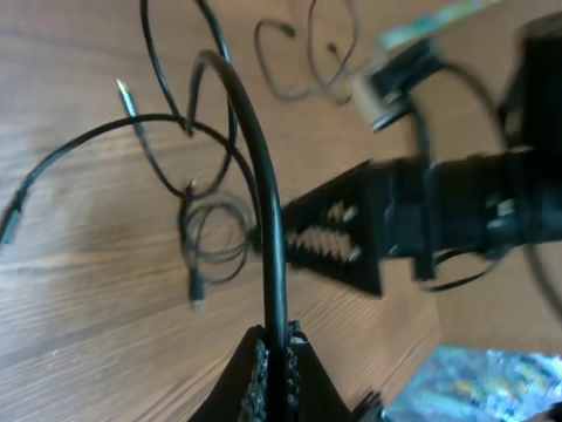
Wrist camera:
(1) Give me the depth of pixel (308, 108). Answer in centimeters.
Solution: 69.2 centimeters
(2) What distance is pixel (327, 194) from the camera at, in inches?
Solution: 7.8 inches
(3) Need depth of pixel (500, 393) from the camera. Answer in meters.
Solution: 0.976 meters
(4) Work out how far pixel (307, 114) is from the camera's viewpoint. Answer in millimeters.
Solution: 686 millimeters
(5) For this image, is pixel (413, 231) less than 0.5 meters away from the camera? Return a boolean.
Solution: True
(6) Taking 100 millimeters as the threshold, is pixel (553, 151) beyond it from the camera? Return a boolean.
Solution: True
